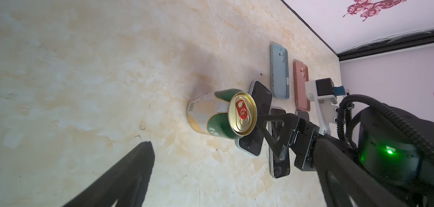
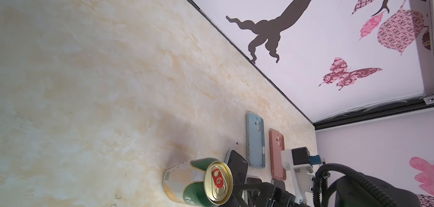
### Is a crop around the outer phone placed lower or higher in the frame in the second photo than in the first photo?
lower

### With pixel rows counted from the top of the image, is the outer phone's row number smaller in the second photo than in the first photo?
no

